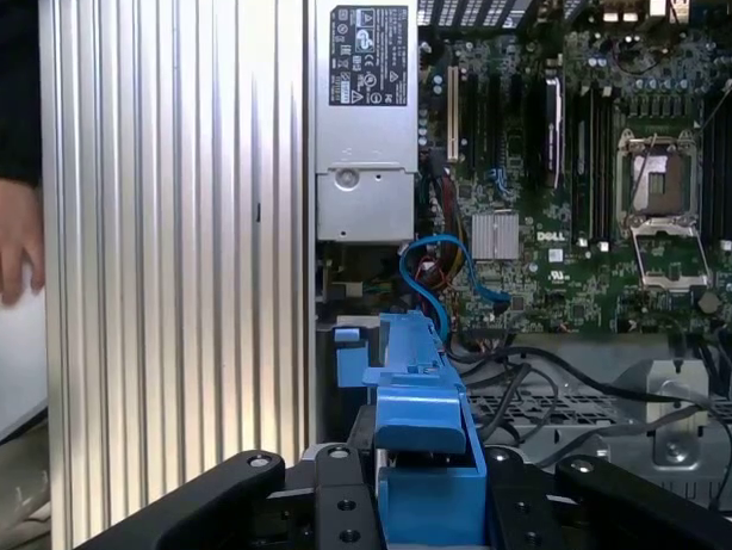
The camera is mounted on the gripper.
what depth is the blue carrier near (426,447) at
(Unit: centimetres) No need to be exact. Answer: 11
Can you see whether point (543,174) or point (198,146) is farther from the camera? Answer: point (198,146)
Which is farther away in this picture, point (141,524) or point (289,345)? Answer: point (289,345)
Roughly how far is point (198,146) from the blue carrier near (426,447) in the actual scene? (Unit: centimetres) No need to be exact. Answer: 43
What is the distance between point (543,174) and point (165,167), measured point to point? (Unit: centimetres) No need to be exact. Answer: 35
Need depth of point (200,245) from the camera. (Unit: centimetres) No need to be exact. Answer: 47
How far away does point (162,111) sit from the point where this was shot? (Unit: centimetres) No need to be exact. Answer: 46
